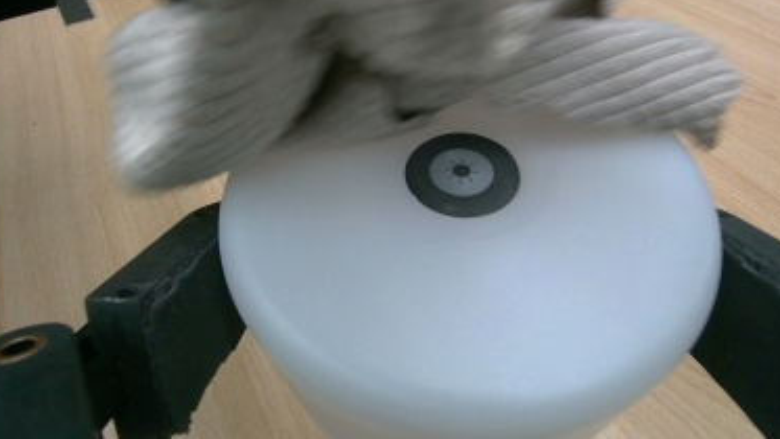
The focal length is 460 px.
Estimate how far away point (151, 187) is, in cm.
7.1
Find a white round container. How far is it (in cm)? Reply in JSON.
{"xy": [471, 283], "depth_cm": 5.9}
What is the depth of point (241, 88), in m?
0.070
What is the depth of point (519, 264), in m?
0.061
